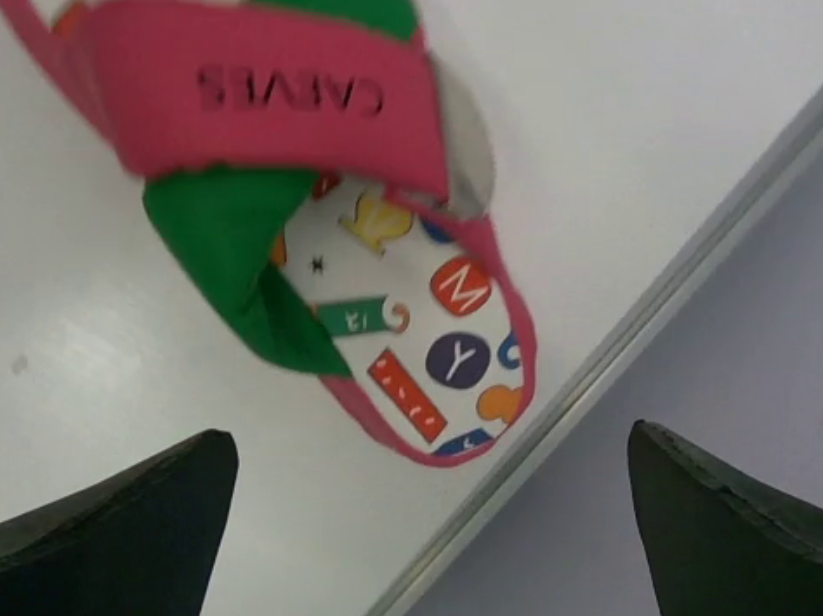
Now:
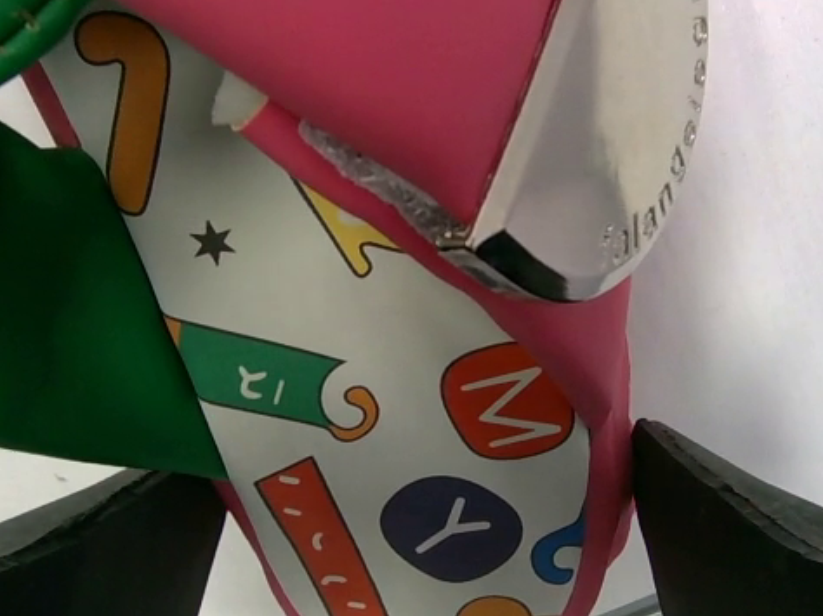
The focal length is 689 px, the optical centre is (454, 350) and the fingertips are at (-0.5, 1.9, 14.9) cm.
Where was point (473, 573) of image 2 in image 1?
[476, 379]
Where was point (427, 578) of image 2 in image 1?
[457, 391]
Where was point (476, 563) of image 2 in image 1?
[475, 373]
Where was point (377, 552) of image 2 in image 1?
[430, 387]
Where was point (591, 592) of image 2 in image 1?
[531, 366]
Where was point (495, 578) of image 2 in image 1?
[487, 377]
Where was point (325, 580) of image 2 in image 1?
[411, 412]
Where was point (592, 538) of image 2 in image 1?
[521, 337]
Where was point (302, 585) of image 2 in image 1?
[401, 421]
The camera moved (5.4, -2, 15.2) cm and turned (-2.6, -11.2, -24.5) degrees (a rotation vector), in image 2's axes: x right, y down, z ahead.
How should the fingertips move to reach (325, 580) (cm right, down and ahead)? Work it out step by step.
In image 1: (411, 412)
Lens distortion: small
With the camera's turn undone = (411, 412) rotated by (2.6, 11.2, 24.5) degrees = (527, 387)
Parallax in x = 527 - 325 = 202 px
Pixels from centre = 527 - 454 = 73 px
Depth = (focal length · move right - pixels from centre · move ahead) / parallax = (689 · 5.4 - 73 · 15.2) / 202 = (3720.6 - 1109.6) / 202 = 2611 / 202 = 12.9 cm
Right of the camera = (x - centre x) · depth / focal length = (325 - 454) · 12.9 / 689 = -2.4 cm
Down from the camera = (y - centre y) · depth / focal length = (580 - 350) · 12.9 / 689 = 4.3 cm
From the fingertips = (right, down, depth) - fingertips = (-2.4, 4.3, 12.9) - (-0.5, 1.9, 14.9) = (-1.9, 2.4, -2.0) cm
Would the fingertips close on that exact spot? maybe
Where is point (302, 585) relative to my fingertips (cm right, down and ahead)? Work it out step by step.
In image 1: (401, 421)
Lens distortion: small
With the camera's turn undone = (401, 421) rotated by (2.6, 11.2, 24.5) degrees = (514, 391)
Parallax in x = 514 - 302 = 212 px
Pixels from centre = 514 - 454 = 60 px
Depth = (focal length · move right - pixels from centre · move ahead) / parallax = (689 · 5.4 - 60 · 15.2) / 212 = (3720.6 - 912) / 212 = 2808.6 / 212 = 13.2 cm
Right of the camera = (x - centre x) · depth / focal length = (302 - 454) · 13.2 / 689 = -2.9 cm
Down from the camera = (y - centre y) · depth / focal length = (585 - 350) · 13.2 / 689 = 4.5 cm
From the fingertips = (right, down, depth) - fingertips = (-2.9, 4.5, 13.2) - (-0.5, 1.9, 14.9) = (-2.4, 2.6, -1.7) cm
Would the fingertips close on that exact spot? maybe
